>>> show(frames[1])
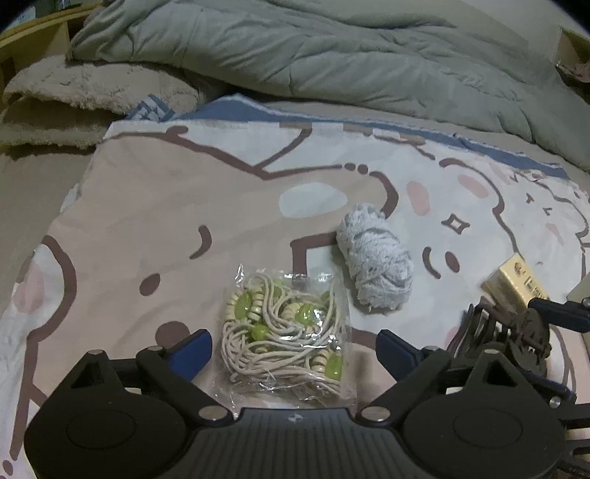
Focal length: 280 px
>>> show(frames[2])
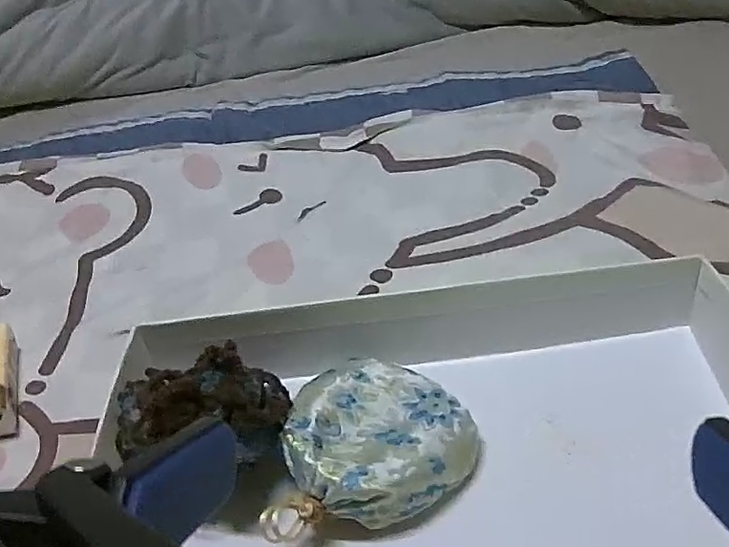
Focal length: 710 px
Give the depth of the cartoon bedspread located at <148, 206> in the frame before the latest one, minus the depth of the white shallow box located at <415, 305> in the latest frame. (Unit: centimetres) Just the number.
-13.7
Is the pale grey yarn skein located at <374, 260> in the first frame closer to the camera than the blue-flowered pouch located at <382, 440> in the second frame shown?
yep
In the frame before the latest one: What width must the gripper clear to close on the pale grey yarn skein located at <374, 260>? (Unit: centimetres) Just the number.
4.5
